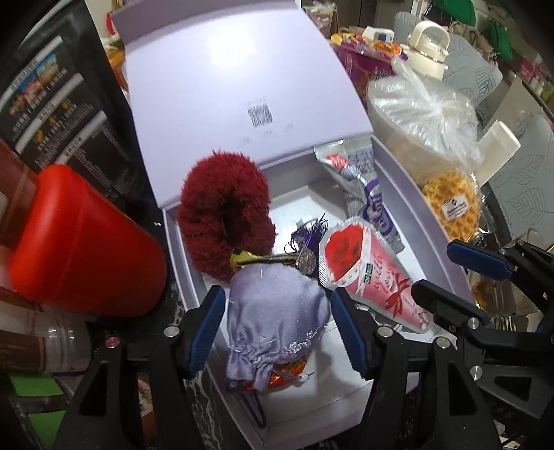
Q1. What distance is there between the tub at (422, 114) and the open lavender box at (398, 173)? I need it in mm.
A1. 73

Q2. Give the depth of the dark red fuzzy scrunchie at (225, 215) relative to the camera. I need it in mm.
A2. 145

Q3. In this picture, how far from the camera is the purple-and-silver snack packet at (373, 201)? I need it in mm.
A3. 165

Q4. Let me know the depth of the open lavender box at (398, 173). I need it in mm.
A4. 180

